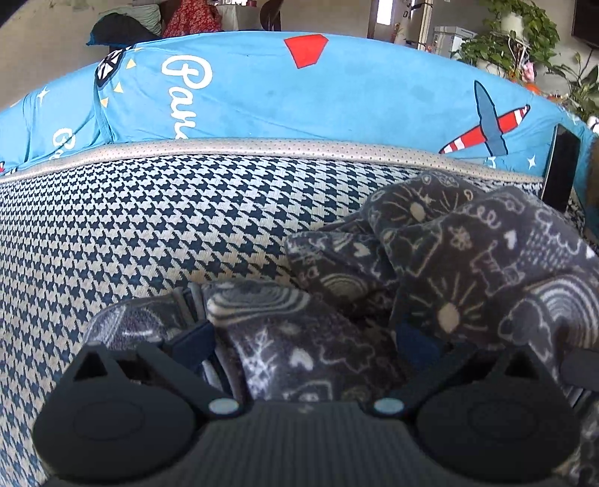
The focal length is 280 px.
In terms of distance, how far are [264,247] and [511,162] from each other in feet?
1.443

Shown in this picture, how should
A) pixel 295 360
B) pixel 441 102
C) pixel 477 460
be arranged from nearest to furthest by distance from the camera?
pixel 477 460, pixel 295 360, pixel 441 102

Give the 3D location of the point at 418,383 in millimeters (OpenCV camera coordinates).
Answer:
(30, 34, 66)

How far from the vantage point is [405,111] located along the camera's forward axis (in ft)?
1.127

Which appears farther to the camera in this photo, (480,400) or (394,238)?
(394,238)

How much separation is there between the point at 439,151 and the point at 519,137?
167 mm

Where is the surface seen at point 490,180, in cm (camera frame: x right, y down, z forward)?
(29.6, -12.6, 36.5)

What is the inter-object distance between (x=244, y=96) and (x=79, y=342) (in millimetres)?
359

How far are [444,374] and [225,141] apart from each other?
375mm

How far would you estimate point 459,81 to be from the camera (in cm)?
31.1

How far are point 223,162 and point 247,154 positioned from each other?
0.036 m

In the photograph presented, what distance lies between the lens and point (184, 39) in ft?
0.968

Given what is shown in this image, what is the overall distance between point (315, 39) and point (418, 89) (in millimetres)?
164

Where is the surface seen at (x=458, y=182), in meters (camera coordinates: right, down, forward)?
(0.178, -0.089, 0.284)

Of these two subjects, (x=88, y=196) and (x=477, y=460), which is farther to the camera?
(x=88, y=196)

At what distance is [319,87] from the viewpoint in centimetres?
33.3

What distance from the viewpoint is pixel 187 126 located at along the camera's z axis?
0.358 metres

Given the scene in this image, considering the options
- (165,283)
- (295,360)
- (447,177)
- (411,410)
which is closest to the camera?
(411,410)

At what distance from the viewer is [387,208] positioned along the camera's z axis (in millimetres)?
199

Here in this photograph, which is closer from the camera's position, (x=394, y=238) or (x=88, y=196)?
(x=394, y=238)

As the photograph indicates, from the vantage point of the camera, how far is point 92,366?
0.216ft

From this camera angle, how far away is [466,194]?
279mm

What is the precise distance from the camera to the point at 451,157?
371mm
